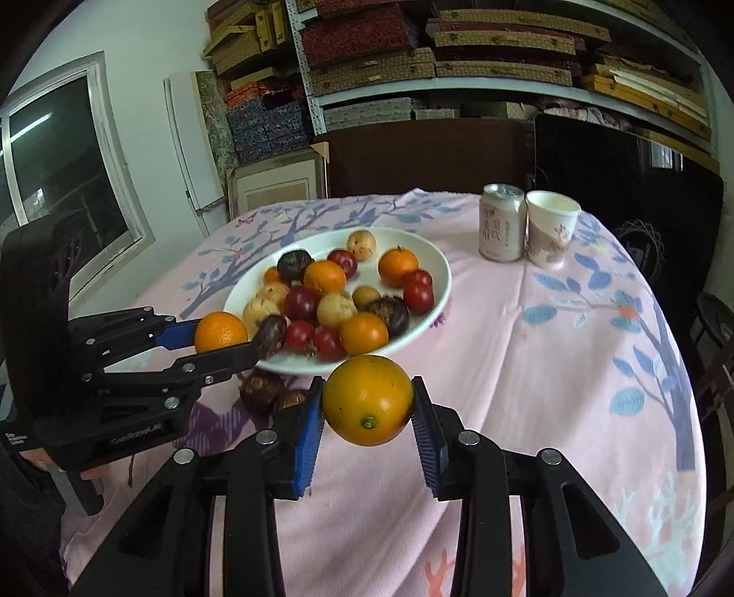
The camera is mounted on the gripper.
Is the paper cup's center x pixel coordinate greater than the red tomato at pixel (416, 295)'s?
yes
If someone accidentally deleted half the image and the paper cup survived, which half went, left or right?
left
